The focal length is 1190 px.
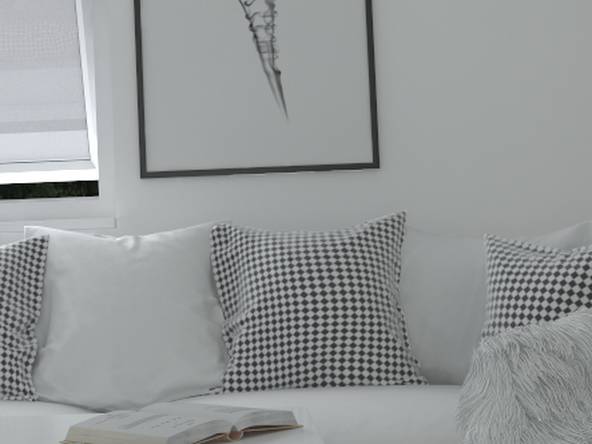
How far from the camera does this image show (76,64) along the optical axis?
3.91 m

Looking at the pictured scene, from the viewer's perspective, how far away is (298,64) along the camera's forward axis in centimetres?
360

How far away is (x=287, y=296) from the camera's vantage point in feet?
9.89

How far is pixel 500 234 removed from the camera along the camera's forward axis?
3634mm

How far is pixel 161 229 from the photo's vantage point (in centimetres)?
357

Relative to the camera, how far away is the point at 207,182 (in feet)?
11.8

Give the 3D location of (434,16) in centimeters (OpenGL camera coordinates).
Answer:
(42, 62, -363)

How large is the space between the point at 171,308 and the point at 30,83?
1272 millimetres

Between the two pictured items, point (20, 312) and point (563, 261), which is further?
point (20, 312)

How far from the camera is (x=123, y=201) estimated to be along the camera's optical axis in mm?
3563

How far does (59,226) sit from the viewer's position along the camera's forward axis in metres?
3.48

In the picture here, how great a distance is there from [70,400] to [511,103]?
161cm

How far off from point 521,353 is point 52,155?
2.54 m

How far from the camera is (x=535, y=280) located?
281cm

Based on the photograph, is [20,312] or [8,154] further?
[8,154]

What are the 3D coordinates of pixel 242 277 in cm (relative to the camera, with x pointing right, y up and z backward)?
(-14, -15, -312)

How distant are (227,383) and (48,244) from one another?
661mm

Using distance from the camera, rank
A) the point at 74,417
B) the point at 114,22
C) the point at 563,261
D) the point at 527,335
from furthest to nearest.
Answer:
1. the point at 114,22
2. the point at 563,261
3. the point at 74,417
4. the point at 527,335

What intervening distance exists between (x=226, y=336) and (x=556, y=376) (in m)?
1.36

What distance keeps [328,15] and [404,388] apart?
1.26 metres

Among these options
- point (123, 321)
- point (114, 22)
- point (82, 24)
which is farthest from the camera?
point (82, 24)

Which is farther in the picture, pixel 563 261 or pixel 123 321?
pixel 123 321

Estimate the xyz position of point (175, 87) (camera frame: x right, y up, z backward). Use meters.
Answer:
(-0.36, 0.41, -3.57)
